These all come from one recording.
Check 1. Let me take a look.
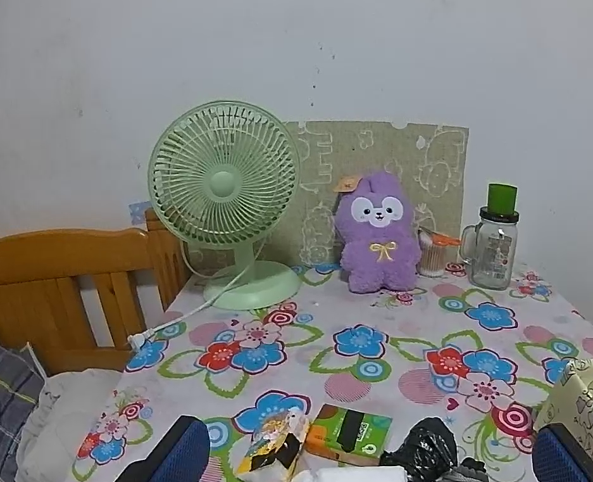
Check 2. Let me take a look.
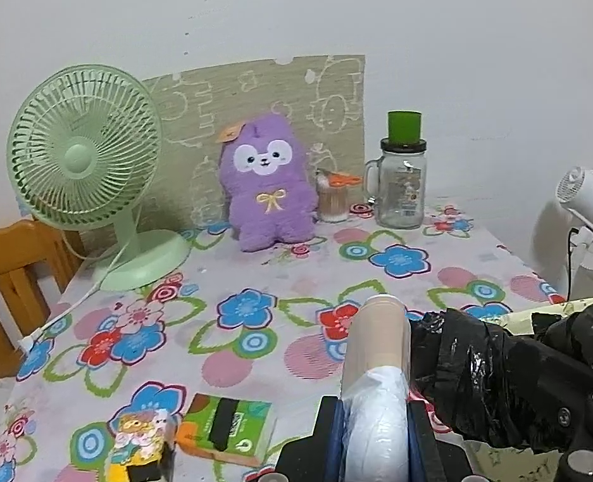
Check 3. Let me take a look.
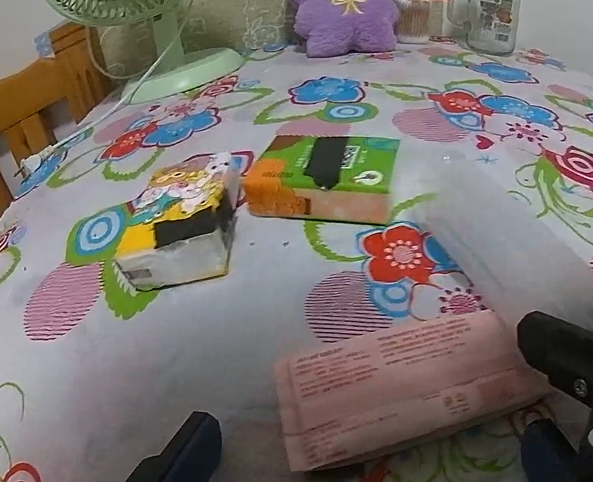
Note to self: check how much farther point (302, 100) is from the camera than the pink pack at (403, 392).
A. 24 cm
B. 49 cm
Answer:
A. 24 cm
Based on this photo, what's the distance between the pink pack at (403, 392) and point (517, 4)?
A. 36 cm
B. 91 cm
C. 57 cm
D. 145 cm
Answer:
C. 57 cm
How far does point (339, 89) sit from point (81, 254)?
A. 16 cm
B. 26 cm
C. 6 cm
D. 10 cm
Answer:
B. 26 cm
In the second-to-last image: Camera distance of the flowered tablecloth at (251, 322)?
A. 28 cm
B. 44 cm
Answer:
B. 44 cm
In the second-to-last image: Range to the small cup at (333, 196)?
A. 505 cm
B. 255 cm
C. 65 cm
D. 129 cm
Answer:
C. 65 cm
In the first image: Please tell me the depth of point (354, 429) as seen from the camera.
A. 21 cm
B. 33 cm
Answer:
B. 33 cm
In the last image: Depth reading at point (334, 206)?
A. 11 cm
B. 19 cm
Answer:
B. 19 cm
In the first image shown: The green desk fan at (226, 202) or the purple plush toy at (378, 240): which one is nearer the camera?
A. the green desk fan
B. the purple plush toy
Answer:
A. the green desk fan
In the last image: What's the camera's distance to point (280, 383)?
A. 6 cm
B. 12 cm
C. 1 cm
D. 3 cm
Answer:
B. 12 cm
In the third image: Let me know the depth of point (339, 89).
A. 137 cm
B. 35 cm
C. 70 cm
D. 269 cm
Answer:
B. 35 cm
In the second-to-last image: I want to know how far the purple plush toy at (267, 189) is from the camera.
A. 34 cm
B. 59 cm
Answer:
B. 59 cm
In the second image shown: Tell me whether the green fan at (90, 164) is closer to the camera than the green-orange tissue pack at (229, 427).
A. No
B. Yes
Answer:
A. No
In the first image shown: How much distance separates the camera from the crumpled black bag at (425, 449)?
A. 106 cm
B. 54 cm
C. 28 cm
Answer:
C. 28 cm
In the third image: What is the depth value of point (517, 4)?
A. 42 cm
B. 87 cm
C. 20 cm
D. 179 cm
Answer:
A. 42 cm
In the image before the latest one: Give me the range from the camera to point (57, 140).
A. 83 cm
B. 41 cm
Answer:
B. 41 cm
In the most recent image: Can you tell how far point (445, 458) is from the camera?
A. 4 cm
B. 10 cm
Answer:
B. 10 cm
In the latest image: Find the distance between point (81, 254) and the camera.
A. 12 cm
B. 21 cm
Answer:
B. 21 cm
